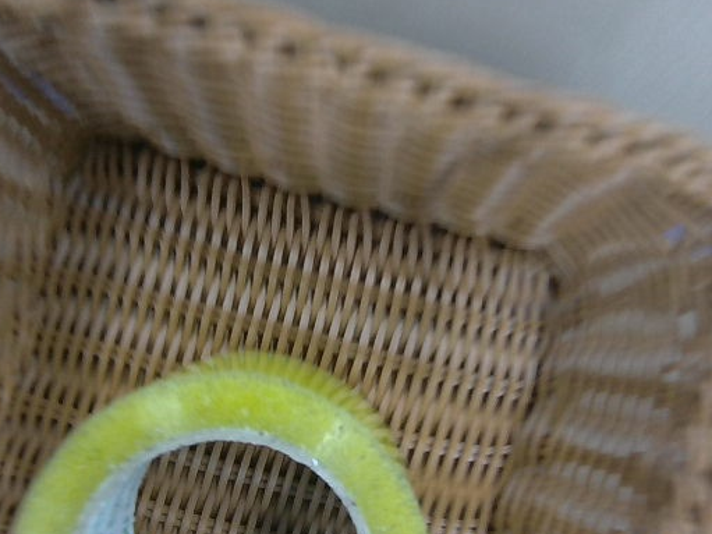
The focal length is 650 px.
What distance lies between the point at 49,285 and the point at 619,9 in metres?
0.226

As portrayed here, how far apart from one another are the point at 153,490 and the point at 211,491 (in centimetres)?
2.0

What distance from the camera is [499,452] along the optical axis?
224 mm

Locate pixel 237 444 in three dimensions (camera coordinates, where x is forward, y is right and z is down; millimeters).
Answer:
(224, -41, 61)

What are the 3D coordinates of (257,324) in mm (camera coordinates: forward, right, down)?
(222, -34, 20)

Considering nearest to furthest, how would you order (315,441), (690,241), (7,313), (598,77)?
(315,441) → (690,241) → (7,313) → (598,77)

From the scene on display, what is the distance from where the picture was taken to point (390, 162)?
0.635 feet

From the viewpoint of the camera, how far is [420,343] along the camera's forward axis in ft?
0.732

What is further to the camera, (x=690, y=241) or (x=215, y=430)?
(x=690, y=241)

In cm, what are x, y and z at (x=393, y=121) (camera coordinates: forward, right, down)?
(17.4, 1.0, -3.9)

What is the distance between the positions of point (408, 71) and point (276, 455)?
13.5cm

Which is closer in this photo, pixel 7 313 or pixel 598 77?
pixel 7 313

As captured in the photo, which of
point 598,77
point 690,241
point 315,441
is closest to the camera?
point 315,441

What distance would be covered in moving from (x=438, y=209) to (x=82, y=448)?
12.6 cm

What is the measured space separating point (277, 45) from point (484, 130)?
5.7cm

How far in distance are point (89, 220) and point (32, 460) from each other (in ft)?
0.278

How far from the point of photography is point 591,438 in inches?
7.87

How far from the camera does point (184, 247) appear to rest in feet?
0.727

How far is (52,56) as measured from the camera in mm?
180

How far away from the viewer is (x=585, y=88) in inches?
9.33

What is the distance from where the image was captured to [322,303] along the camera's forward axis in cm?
22.5

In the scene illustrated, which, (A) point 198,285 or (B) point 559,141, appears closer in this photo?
(B) point 559,141

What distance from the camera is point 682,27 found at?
0.779 feet
